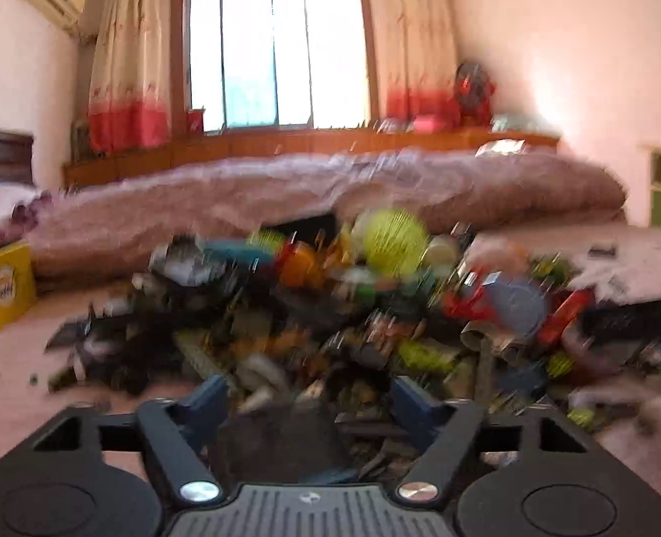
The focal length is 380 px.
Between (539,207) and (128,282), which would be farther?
(539,207)

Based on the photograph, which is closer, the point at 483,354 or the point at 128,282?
the point at 483,354

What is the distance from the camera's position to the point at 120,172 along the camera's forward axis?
2.136 meters

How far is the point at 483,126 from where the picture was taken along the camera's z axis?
2640mm

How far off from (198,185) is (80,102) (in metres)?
2.560

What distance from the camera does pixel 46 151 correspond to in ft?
5.883

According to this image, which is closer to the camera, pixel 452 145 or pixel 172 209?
pixel 172 209

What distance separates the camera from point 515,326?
0.242 metres

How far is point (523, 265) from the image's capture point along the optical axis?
0.403m

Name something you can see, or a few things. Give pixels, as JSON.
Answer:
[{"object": "window", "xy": [276, 49]}]

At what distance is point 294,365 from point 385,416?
0.063 m

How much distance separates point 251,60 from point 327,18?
774 mm

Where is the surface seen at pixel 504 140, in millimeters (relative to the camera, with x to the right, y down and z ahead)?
(1132, -839, 2130)

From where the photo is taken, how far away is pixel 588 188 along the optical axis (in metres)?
0.758

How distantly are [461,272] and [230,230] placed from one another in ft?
1.068

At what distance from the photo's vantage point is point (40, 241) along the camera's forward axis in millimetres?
460

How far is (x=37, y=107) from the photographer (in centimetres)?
161.0

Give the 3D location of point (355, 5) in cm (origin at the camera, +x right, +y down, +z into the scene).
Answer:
(24.8, -232.5, 268.8)
